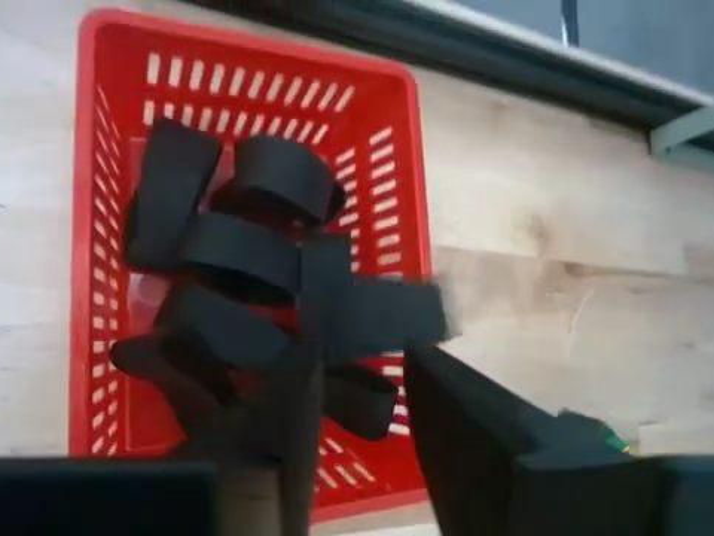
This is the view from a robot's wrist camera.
camera depth of point (494, 349) (centimetres): 25.5
red basket in frame: YES
point (516, 252) distance from viewpoint (centimetres): 27.2
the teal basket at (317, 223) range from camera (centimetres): Teal basket not visible
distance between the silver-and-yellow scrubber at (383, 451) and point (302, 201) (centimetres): Silver-and-yellow scrubber not found
